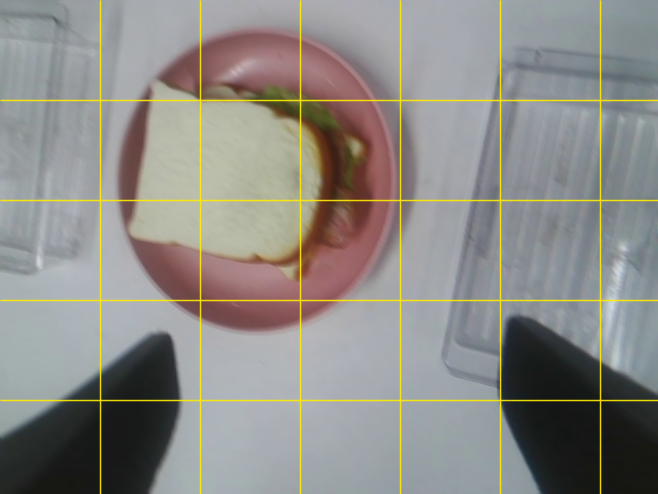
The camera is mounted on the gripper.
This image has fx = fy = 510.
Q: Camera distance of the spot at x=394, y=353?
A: Its depth is about 37.4 centimetres.
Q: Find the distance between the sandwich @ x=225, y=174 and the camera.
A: It's 33.9 centimetres away.
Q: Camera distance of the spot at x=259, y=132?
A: The camera is 33.1 centimetres from the spot at x=259, y=132.
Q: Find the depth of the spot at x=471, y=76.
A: That's 35.7 centimetres.
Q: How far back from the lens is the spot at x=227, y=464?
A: Close to 40.1 centimetres.
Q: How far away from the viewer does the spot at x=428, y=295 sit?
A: Looks like 36.8 centimetres.
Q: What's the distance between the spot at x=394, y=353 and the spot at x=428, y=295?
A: Straight line: 4.9 centimetres.
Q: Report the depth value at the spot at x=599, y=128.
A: That's 34.2 centimetres.
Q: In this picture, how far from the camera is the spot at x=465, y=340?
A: I'd say 36.3 centimetres.
